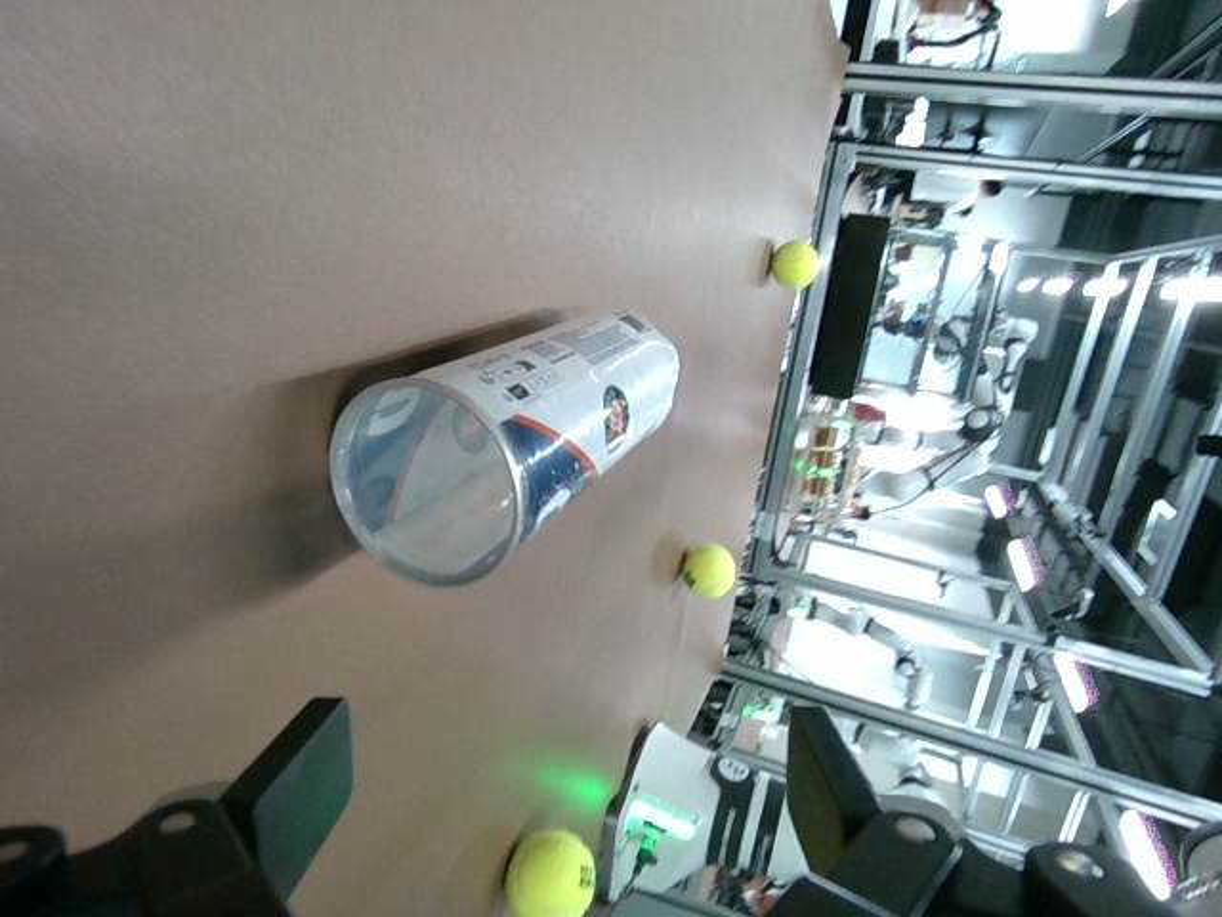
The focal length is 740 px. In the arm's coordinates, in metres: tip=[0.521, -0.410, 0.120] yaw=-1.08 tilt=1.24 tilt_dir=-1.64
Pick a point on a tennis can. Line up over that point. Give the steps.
Tennis can: pixel (506, 449)
Spot straight below the gripper: (148, 597)
Offset right in the image ≈ 0.091 m
Offset up in the image ≈ 0.007 m
Image right, in the arm's axes = (cos(yaw), sin(yaw)) = (cos(-1.08), sin(-1.08)) = (0.471, -0.882)
Image up, in the arm's axes = (-sin(yaw), cos(yaw)) = (0.882, 0.471)
Move = offset right × image right + offset up × image up = 0.091 × (0.471, -0.882) + 0.007 × (0.882, 0.471) = (0.049, -0.077) m
Goal = tip + move = (0.521, -0.410) + (0.049, -0.077) = (0.570, -0.487) m
Length of the move = √(0.049² + (-0.077)²) = 0.091 m
Lined up to begin with (within 0.02 m)? 0.091 ≥ 0.02, so no
